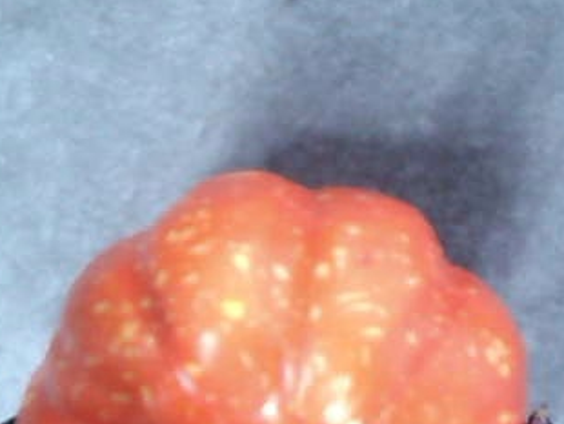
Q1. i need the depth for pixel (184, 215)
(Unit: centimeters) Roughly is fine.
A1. 11 centimeters.

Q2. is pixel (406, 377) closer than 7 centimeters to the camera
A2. Nope.

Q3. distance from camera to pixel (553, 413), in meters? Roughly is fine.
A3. 0.16 meters.

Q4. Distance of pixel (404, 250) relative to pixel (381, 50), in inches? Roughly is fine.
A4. 2 inches.

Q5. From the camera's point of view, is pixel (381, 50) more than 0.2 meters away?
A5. Nope.

